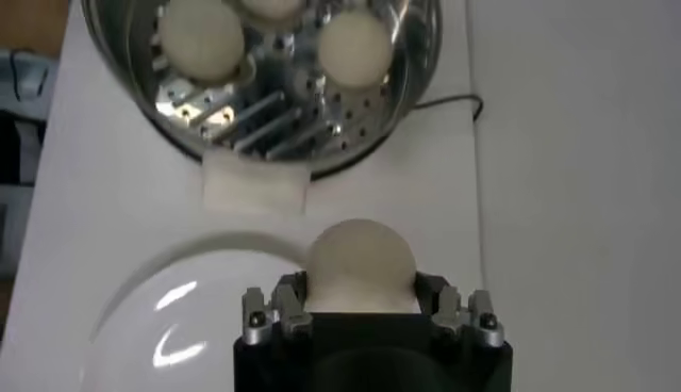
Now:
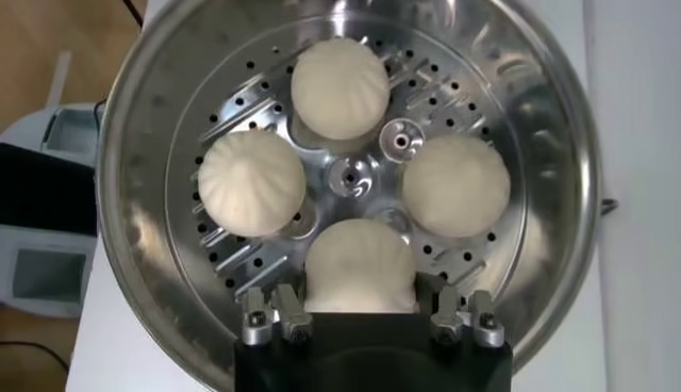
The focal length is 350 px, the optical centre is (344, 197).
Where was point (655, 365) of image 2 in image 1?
[512, 224]
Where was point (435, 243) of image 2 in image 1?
[343, 94]
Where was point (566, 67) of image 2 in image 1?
out of view
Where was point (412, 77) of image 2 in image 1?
out of view
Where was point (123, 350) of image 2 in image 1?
[80, 224]
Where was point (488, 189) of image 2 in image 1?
[375, 42]
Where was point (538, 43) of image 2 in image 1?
out of view
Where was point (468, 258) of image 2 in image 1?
[367, 104]
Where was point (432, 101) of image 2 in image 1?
out of view
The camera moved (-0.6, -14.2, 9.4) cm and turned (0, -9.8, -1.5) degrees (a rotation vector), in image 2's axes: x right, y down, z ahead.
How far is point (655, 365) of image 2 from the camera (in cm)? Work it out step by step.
In image 1: (512, 224)
Lens distortion: small
With the camera's turn undone = (512, 224) rotated by (0, 9.8, 1.5) degrees = (592, 233)
Parallax in y = 233 - 365 = -132 px
Pixels from centre = 233 - 197 = 36 px
Depth = (focal length * move down - pixels from centre * move ahead) / parallax = (350 * (-14.2) - 36 * 9.4) / (-132) = (-4970 - 338.4) / (-132) = -5308.4 / (-132) = 40.2 cm
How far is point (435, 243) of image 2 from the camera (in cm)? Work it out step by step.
In image 1: (343, 94)
Lens distortion: small
With the camera's turn undone = (343, 94) rotated by (0, 9.8, 1.5) degrees = (406, 93)
Parallax in y = 93 - 243 = -150 px
Pixels from centre = 93 - 197 = -104 px
Depth = (focal length * move down - pixels from centre * move ahead) / parallax = (350 * (-14.2) - (-104) * 9.4) / (-150) = (-4970 - (-977.6)) / (-150) = -3992.4 / (-150) = 26.6 cm
